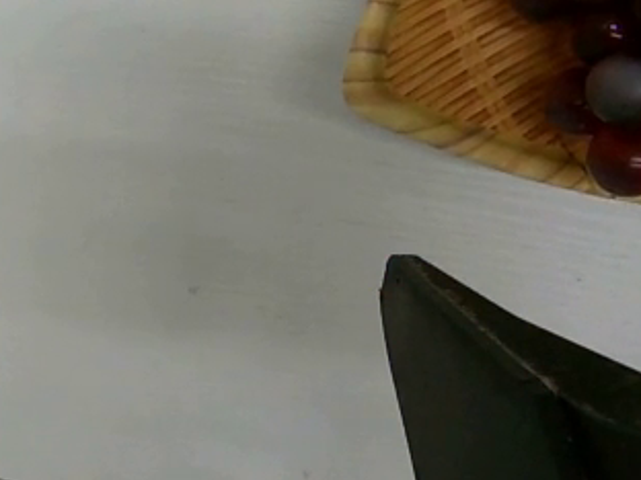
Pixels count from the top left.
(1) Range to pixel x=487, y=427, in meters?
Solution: About 0.104 m from the camera.
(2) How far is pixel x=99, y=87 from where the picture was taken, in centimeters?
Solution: It's roughly 30.8 cm from the lens.
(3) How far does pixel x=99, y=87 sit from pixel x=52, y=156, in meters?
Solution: I'd say 0.039 m.
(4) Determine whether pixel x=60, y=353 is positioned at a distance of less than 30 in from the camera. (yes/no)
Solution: yes
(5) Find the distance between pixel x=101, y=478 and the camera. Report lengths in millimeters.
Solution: I'd say 396 mm.
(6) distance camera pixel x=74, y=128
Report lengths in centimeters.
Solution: The depth is 31.6 cm.
